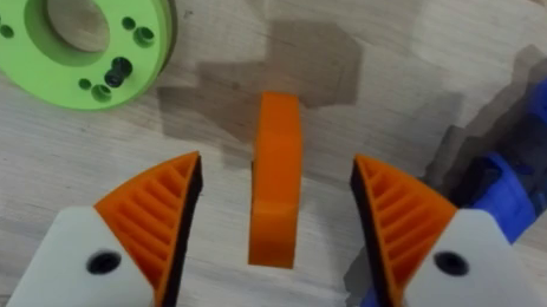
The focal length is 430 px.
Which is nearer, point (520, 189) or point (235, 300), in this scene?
point (520, 189)

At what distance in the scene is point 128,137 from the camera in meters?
0.251

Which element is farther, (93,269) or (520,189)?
(520,189)

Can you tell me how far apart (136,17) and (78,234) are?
98 mm

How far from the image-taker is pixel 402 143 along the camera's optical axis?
0.258m

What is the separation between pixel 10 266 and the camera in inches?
12.27

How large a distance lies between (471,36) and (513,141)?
5.9 centimetres

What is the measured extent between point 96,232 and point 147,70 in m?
0.083

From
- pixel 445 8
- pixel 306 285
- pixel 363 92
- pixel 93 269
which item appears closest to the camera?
pixel 93 269

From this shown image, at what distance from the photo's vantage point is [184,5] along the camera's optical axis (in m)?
0.209

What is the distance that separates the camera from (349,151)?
0.260 m

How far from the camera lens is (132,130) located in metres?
0.248

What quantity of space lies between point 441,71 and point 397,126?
0.127 ft

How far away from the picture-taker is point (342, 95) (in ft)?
0.782

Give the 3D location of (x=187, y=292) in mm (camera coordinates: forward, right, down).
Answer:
(330, -66, 106)

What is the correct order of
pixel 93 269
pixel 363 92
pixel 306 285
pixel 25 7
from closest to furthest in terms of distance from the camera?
1. pixel 93 269
2. pixel 25 7
3. pixel 363 92
4. pixel 306 285

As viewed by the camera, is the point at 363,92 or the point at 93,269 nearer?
the point at 93,269

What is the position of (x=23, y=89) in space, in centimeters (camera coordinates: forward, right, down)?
(23.3, -13.7, -3.5)

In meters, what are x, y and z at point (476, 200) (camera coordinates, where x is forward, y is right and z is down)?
(0.240, 0.112, 0.026)

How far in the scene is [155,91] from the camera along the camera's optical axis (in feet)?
0.769

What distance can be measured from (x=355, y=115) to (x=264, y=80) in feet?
0.183

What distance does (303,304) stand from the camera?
13.40 inches

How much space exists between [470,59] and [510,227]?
0.313 feet
